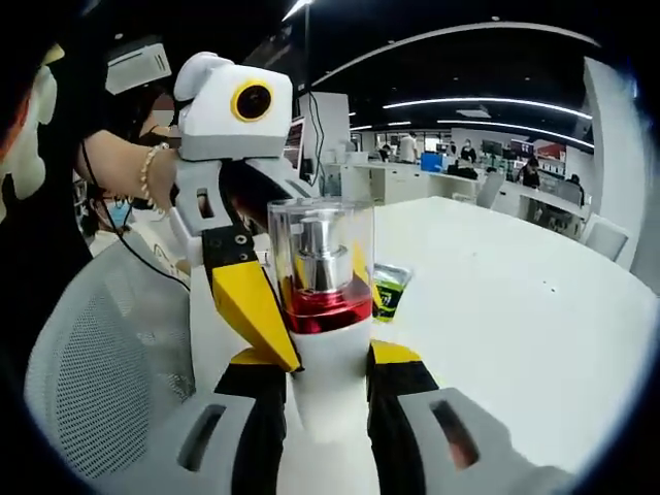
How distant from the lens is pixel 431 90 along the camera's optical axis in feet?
11.51

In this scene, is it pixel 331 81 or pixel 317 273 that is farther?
pixel 331 81

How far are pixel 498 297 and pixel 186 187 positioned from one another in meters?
0.45

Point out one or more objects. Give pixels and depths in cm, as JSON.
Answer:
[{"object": "small green packet", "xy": [390, 289], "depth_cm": 35.9}]

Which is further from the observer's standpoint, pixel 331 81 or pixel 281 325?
pixel 331 81

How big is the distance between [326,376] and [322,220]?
6.6 cm

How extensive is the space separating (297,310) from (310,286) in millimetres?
12

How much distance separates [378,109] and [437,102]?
164.2 cm

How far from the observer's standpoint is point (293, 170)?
155 millimetres

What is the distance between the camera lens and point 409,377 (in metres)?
0.07

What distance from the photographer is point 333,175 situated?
162.78 inches

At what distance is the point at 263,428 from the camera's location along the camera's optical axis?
50mm

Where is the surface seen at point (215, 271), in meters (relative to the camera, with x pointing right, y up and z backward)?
(-0.047, -0.010, -0.083)

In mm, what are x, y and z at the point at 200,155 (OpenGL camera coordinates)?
(-78, 57, -109)

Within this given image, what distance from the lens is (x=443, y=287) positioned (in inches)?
13.84

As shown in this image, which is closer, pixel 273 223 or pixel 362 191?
pixel 273 223

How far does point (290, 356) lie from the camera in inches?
3.15

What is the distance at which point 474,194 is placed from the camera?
7.771ft
